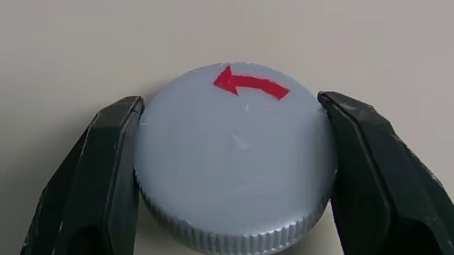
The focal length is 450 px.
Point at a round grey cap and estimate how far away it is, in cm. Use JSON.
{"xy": [237, 155], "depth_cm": 10.1}
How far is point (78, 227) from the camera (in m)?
0.07
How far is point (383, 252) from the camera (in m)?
0.08
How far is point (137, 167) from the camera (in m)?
0.10
